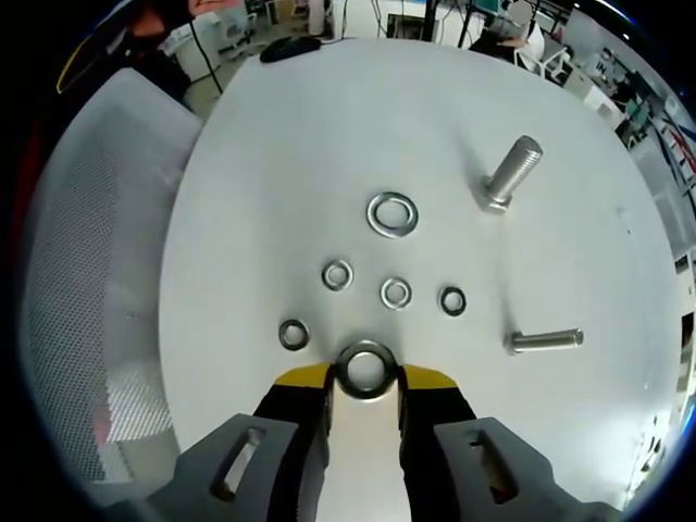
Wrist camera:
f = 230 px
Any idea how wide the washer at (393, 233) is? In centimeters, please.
~3.6 centimetres.

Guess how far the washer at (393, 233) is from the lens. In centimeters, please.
~15.2 centimetres.

